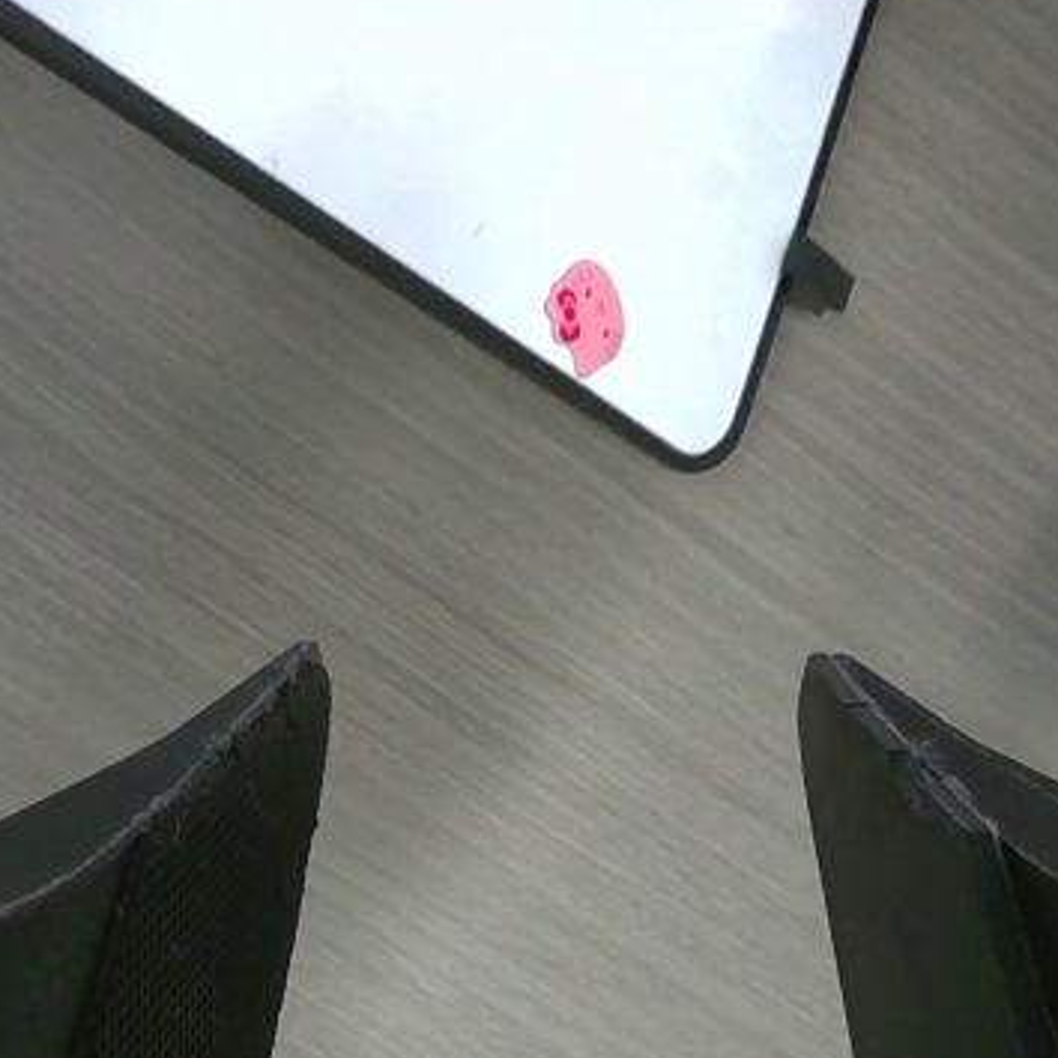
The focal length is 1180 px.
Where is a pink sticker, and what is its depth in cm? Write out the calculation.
Position in the image: (587, 312)
Edge pixels: (562, 276), (613, 357)
Size in pixels = √((613 − 562)² + (357 − 276)²) = 96 px
Actual size ≈ 2.6 cm
Distance = focal length × actual size ÷ size in pixels = 1180 × 2.6 ÷ 96 = 32.0 cm
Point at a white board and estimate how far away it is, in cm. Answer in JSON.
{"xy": [527, 43], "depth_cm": 27.6}
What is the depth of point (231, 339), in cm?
37.1
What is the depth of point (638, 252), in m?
0.315
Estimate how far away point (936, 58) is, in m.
0.419
